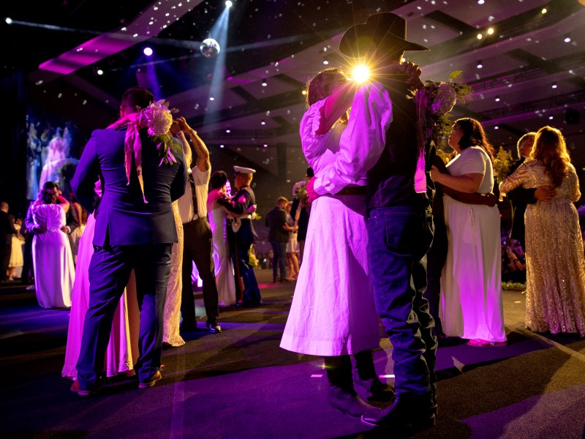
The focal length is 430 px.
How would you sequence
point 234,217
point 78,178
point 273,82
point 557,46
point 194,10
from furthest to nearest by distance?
point 273,82
point 557,46
point 194,10
point 234,217
point 78,178

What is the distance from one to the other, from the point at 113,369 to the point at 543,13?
47.2ft

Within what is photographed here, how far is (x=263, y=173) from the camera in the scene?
25.9 metres

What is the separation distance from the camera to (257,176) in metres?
25.9

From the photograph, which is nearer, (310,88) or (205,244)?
(310,88)

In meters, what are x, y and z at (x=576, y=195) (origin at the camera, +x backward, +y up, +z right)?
(-3.96, 0.22, 2.59)

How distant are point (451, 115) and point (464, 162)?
1.13 m

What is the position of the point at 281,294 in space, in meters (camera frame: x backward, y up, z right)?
(-7.51, -1.29, -0.18)

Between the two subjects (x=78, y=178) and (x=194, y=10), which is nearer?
(x=78, y=178)

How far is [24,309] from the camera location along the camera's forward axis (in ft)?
21.4

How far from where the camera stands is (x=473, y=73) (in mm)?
17266

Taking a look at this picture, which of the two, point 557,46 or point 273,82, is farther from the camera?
point 273,82

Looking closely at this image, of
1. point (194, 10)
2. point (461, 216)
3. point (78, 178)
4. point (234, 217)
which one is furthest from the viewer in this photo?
point (194, 10)

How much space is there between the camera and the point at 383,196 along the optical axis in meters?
1.90

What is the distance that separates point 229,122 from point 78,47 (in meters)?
12.7

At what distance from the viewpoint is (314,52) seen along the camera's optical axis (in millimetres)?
15000

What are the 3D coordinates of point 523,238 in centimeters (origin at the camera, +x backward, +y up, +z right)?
(-422, -19, 224)

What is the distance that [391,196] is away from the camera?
6.17 ft

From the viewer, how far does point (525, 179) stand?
13.0ft

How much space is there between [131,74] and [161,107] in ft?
40.3

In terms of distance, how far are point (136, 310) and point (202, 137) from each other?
833 inches

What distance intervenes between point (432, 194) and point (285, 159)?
2291 cm

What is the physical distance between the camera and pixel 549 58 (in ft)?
51.8
